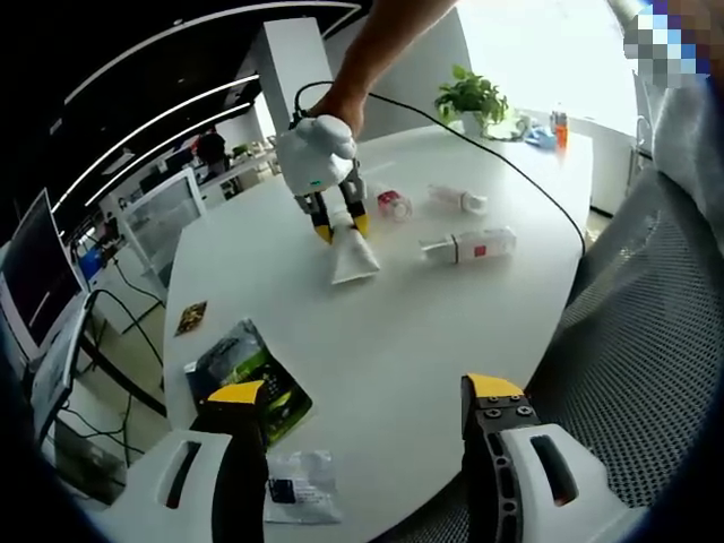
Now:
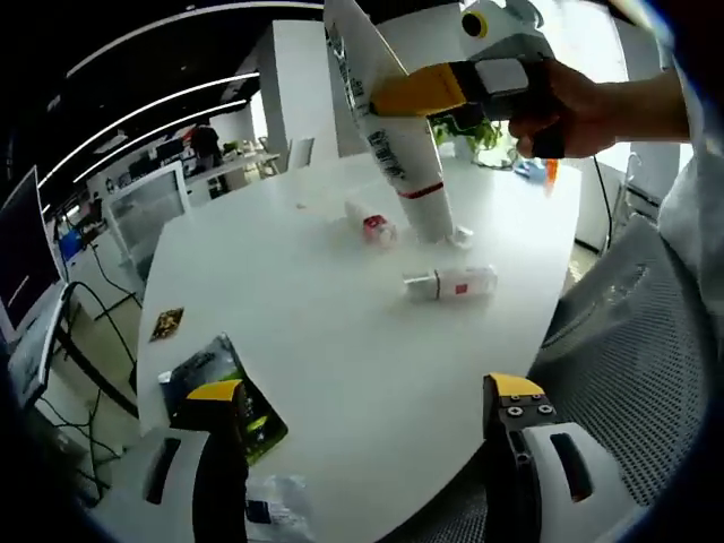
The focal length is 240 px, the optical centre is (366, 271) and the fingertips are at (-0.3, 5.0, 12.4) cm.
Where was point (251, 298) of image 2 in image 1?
[272, 282]
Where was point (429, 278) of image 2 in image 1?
[447, 244]
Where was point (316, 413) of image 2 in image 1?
[340, 384]
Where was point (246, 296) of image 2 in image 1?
[267, 282]
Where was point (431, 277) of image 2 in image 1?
[449, 243]
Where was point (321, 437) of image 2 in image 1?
[347, 408]
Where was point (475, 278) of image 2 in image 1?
[493, 240]
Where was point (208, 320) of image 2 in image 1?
[231, 309]
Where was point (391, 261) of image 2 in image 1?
[408, 232]
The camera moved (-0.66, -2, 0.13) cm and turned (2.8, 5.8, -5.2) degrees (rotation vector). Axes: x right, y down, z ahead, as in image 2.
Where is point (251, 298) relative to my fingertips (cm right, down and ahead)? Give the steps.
In image 1: (272, 282)
Lens distortion: too large to triangulate
Depth ≈ 31.1 cm
Right of the camera ≈ -16.3 cm
Down from the camera ≈ 3.8 cm
Offset = (right, down, depth) - fingertips = (-16.3, 3.8, 31.1) - (-0.3, 5.0, 12.4) = (-16.0, -1.2, 18.7) cm
Between the fingers? no
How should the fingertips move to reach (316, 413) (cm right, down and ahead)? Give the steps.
In image 1: (340, 384)
Lens distortion: too large to triangulate
Depth ≈ 17.7 cm
Right of the camera ≈ -4.3 cm
Down from the camera ≈ 12.2 cm
Offset = (right, down, depth) - fingertips = (-4.3, 12.2, 17.7) - (-0.3, 5.0, 12.4) = (-4.0, 7.2, 5.3) cm
Between the fingers? no
